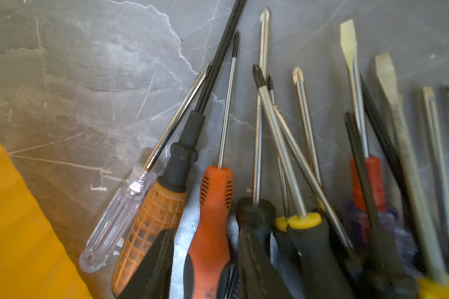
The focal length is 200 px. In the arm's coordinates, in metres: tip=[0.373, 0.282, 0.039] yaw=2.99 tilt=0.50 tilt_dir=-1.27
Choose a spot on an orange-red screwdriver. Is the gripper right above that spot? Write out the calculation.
Orange-red screwdriver: at (215, 209)
Where the gripper would land: (204, 230)
Error right in the image ≈ 0.005 m
Error up in the image ≈ 0.009 m
Image right, in the arm's axes = (cos(yaw), sin(yaw)) = (cos(2.99), sin(2.99)) = (-0.989, 0.151)
Image up, in the arm's axes = (-sin(yaw), cos(yaw)) = (-0.151, -0.989)
Move = error right × image right + error up × image up = 0.005 × (-0.989, 0.151) + 0.009 × (-0.151, -0.989) = (-0.006, -0.008) m
Goal = tip + move = (0.373, 0.282) + (-0.006, -0.008) = (0.367, 0.274) m
Length of the move = √((-0.006)² + (-0.008)²) = 0.010 m
Lined up (within 0.02 m)? 0.010 < 0.02, so yes
